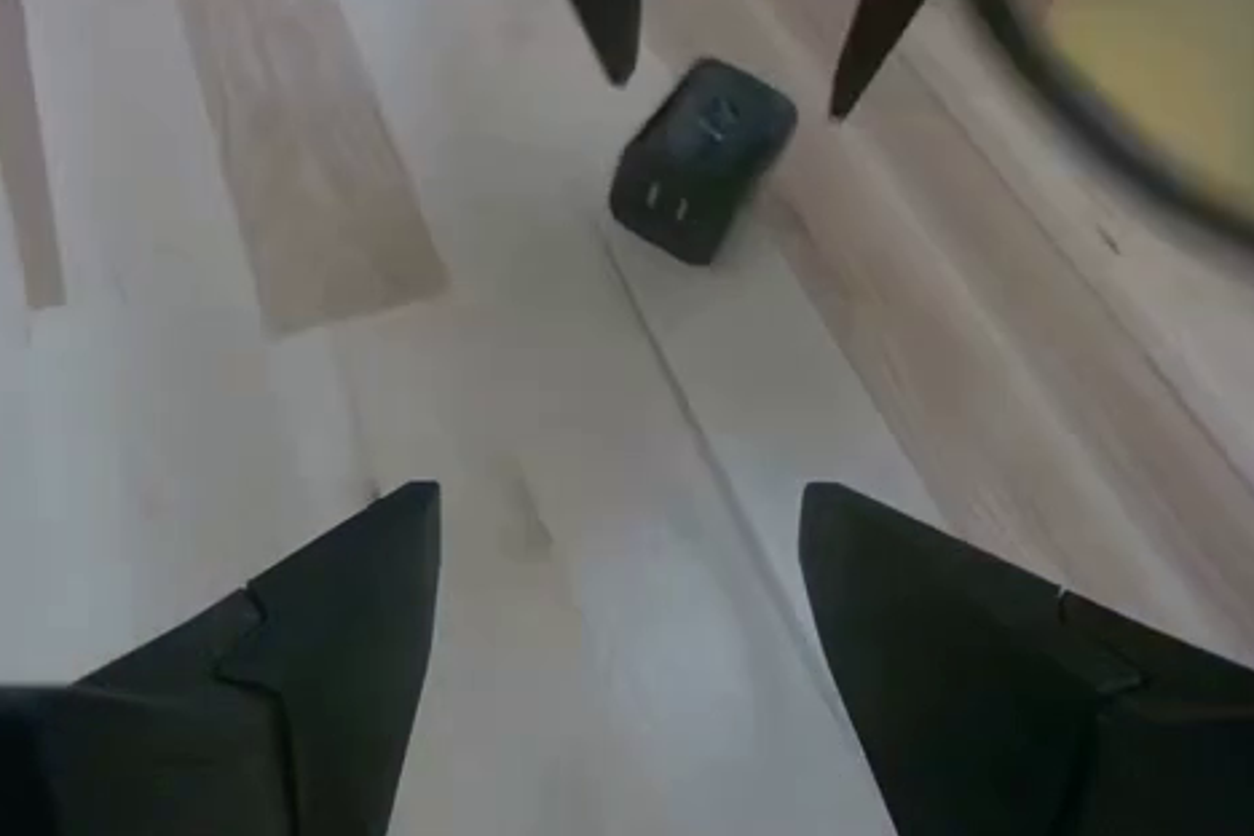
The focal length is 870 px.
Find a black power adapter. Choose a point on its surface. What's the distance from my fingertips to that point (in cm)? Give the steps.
Where the fingertips would meet: at (627, 512), depth ≈ 10.9 cm
Black power adapter: at (703, 148), depth ≈ 20.8 cm
Forward = object depth − fingertip depth = 20.8 − 10.9 = 9.9 cm
Right of the fingertips ≈ 2.8 cm
Down from the fingertips ≈ -7.0 cm
Total distance = √(forward² + right² + down²) = √(9.9² + 2.8² + (-7.0)²) = 12.4 cm
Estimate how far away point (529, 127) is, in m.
0.250
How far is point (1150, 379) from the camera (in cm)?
22.4
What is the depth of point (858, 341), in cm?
22.3
